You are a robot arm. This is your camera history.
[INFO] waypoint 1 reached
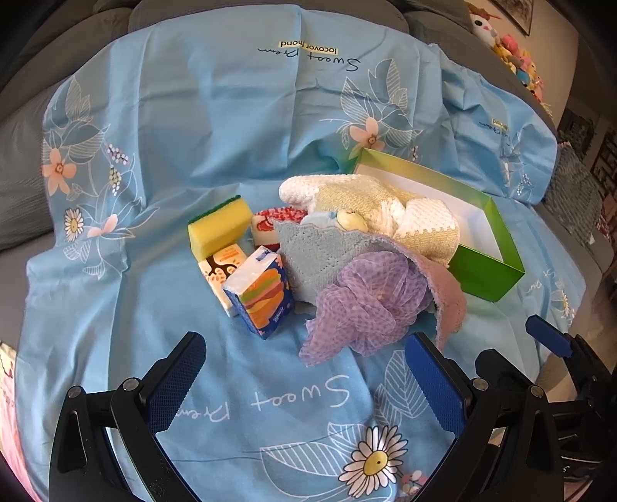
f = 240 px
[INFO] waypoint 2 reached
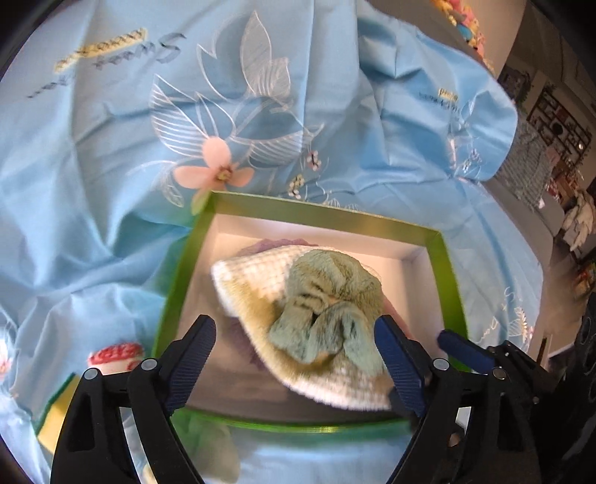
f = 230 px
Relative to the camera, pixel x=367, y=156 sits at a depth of 0.362 metres.
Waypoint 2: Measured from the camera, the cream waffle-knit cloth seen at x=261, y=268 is 0.164 metres away.
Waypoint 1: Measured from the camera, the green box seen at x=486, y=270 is 0.239 metres away.
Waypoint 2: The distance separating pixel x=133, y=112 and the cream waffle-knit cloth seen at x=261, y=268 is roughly 0.180 metres.
